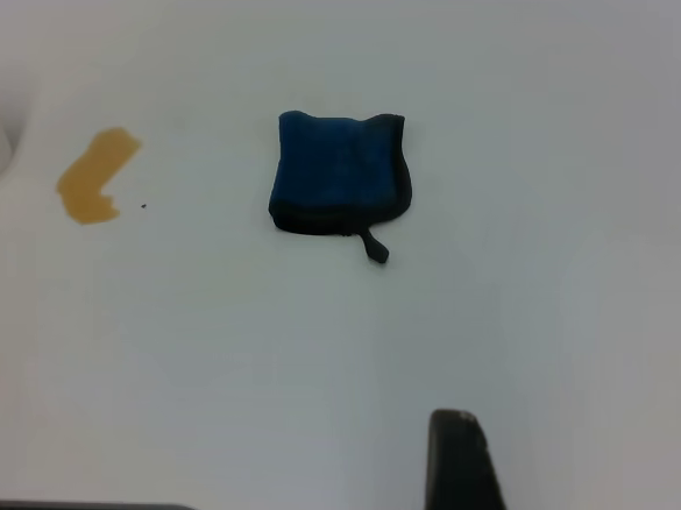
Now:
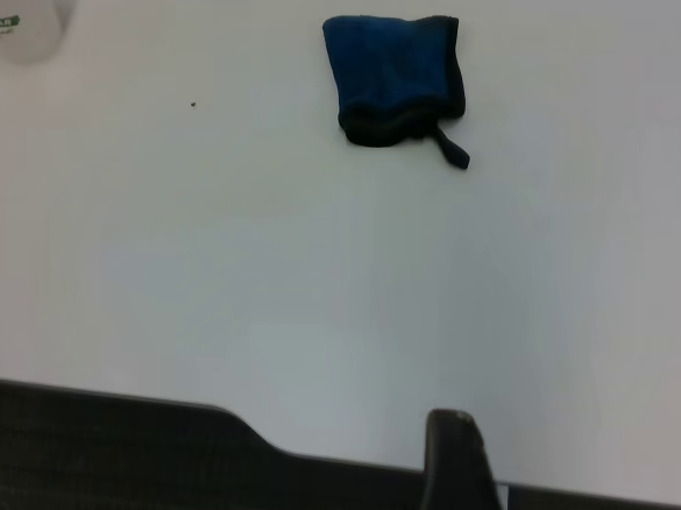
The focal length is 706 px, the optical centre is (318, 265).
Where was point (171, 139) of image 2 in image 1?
[123, 245]
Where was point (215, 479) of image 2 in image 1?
out of view
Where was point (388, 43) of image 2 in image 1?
[334, 143]
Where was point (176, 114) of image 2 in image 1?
[128, 221]
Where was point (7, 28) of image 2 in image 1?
out of view
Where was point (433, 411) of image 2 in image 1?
on the gripper
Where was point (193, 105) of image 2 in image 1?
[146, 212]
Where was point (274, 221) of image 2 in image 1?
[230, 318]
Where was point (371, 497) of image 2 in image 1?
out of view
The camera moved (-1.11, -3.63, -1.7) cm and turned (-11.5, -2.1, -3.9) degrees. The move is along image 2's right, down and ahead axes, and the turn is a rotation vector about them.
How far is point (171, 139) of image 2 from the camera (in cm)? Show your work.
Match in image 1: (123, 245)
Lens distortion: small
Corrected for the turn = (123, 245) rotated by (11.5, 2.1, 3.9) degrees = (152, 89)
Disparity in y = 89 − 139 = -50 px
Pixels from centre = 89 − 265 = -176 px
Depth = (focal length × move down − pixels from centre × move ahead) ÷ disparity = (706 × (-3.63) − (-176) × (-1.7)) ÷ (-50) = (-2562.78 − 299.2) ÷ (-50) = -2861.98 ÷ (-50) = 57.2 cm
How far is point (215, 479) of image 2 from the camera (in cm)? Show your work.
Match in image 1: out of view, so can't triangulate
Estimated depth ≈ 118.0 cm
